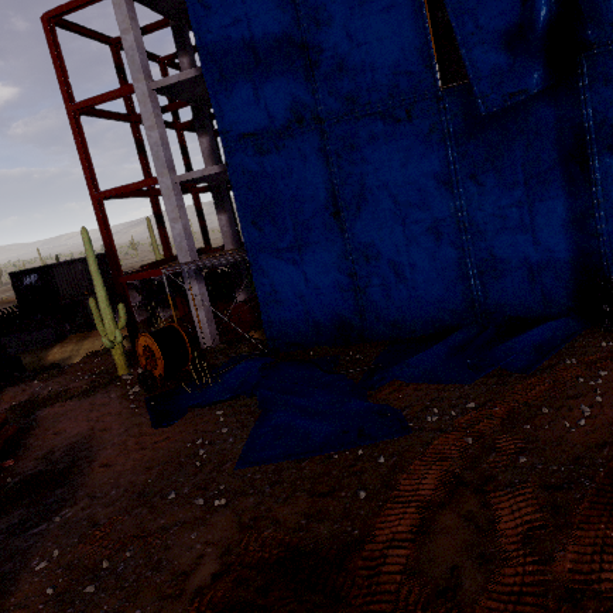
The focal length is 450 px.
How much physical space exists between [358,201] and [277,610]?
1180cm

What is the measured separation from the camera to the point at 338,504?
8.69 meters

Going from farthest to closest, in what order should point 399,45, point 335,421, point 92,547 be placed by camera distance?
point 399,45 → point 335,421 → point 92,547

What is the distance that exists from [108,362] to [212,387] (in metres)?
9.94

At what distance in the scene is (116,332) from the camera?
19.3 metres

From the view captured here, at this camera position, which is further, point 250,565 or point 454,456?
point 454,456

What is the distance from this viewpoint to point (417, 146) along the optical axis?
1415cm

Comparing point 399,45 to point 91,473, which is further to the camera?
point 399,45

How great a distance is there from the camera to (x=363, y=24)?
1364 cm

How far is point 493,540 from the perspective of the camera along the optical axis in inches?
267

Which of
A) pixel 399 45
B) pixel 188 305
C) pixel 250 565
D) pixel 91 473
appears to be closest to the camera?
pixel 250 565

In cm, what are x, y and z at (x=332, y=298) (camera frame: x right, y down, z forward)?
(102, -35, 1666)

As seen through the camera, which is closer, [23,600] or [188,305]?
[23,600]

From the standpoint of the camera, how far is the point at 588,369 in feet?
35.3

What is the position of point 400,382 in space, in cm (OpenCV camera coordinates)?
(267, 206, 1276)

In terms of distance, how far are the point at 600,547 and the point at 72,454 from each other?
12.8 meters

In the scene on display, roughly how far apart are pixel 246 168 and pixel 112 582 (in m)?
12.6

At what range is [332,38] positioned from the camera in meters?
14.1

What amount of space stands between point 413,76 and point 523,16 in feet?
11.5

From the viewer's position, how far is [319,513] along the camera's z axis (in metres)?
8.63

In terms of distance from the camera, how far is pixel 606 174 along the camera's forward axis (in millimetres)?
12556

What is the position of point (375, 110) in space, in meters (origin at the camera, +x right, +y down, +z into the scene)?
(2.30, -6.53, 14.28)

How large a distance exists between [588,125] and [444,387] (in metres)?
8.92
